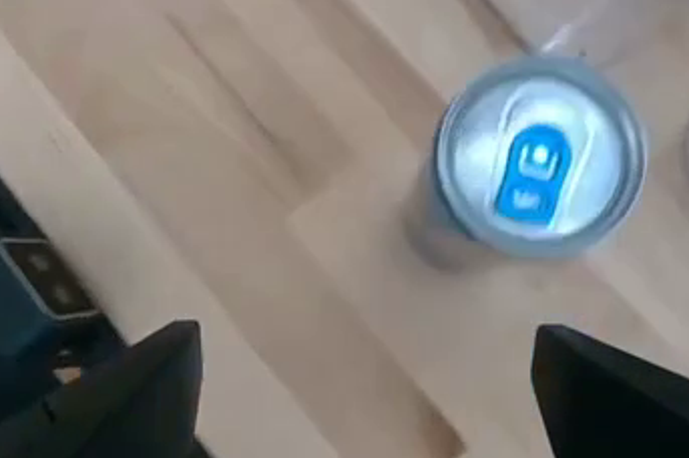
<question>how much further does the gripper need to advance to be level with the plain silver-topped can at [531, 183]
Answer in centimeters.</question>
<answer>6.3 centimeters.</answer>
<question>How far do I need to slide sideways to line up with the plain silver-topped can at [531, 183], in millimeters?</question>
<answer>Right by 46 millimeters.</answer>
